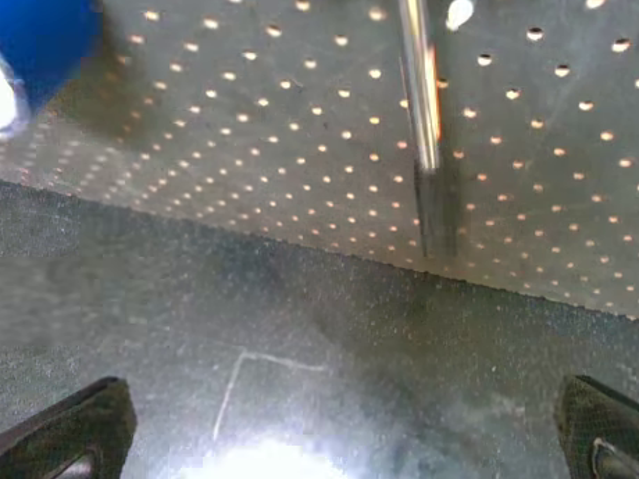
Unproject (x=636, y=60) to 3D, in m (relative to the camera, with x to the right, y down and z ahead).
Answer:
(0.099, -0.056, 0.136)

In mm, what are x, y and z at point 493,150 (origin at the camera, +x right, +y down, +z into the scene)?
(76, -39, 193)

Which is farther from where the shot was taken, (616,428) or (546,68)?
(546,68)

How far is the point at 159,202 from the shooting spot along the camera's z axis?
1.159 feet

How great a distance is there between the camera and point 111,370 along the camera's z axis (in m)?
0.331

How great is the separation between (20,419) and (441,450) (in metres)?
0.288

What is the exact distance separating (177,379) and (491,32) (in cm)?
28.7

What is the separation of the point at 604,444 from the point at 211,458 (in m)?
0.274

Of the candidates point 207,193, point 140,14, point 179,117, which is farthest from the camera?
point 207,193

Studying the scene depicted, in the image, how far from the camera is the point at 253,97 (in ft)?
0.701

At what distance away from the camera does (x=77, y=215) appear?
388mm

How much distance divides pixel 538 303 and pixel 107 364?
1.002 ft

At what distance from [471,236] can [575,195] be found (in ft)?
0.229

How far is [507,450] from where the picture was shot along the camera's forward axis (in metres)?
0.271

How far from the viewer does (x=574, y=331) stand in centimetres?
29.1

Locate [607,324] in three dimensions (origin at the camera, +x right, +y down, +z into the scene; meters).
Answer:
(0.191, 0.056, 0.289)

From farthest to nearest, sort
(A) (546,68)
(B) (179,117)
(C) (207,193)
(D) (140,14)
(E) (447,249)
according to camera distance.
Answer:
1. (C) (207,193)
2. (E) (447,249)
3. (B) (179,117)
4. (D) (140,14)
5. (A) (546,68)

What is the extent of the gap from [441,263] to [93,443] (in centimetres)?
25.2

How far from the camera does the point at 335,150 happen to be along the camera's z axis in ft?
0.754

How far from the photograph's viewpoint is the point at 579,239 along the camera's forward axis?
0.230m

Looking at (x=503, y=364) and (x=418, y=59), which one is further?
(x=503, y=364)

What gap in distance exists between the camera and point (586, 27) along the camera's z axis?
132 mm
